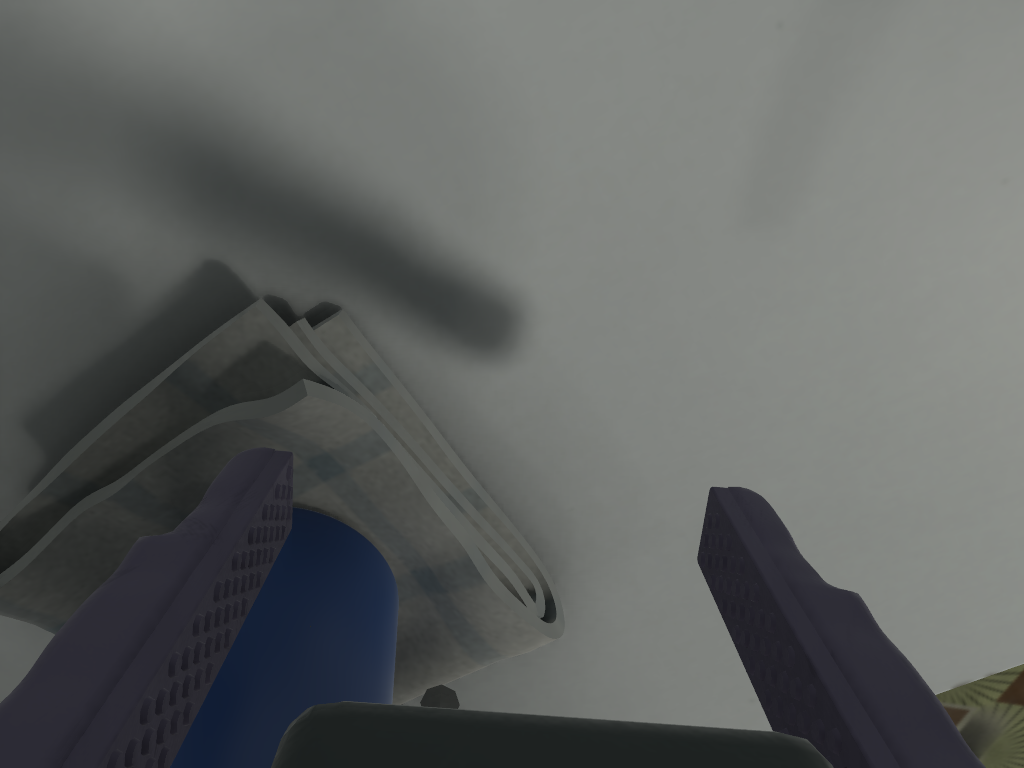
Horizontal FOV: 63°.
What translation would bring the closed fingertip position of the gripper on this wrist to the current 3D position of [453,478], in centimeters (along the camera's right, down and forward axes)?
(-1.3, 0.1, 5.6)

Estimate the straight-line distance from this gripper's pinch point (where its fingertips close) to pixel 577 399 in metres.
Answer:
0.059

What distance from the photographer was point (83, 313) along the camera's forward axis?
0.684 ft

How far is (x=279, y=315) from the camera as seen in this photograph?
20.8 centimetres

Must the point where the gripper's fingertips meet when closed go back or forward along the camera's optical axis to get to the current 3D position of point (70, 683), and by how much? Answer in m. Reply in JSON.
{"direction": "back", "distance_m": 0.074}

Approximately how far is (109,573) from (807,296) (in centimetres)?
18.9

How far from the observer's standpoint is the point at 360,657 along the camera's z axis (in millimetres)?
182

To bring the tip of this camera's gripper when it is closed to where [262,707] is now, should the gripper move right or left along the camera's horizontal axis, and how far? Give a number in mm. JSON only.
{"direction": "left", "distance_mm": 43}

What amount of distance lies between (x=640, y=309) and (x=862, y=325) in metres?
0.055

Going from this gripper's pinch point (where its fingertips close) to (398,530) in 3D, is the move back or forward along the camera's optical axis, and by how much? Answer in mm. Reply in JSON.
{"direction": "forward", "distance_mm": 46}

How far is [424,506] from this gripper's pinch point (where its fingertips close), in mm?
43

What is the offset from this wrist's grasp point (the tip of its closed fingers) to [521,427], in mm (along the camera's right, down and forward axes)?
(5, -13, 56)

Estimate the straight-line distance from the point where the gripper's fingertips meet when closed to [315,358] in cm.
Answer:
6.3

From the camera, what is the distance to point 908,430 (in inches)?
8.75

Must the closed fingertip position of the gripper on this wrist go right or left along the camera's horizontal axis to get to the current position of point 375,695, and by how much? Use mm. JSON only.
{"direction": "left", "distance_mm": 27}

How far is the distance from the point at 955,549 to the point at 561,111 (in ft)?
0.547

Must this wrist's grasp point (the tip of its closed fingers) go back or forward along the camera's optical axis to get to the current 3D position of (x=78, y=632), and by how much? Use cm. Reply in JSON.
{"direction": "back", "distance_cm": 6.5}

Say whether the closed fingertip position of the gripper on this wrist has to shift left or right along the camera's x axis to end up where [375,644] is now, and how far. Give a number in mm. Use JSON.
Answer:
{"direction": "left", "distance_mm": 29}

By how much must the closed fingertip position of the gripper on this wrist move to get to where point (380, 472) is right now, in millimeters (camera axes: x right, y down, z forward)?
(-29, -3, 36)

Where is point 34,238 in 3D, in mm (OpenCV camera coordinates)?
(-113, -34, 200)
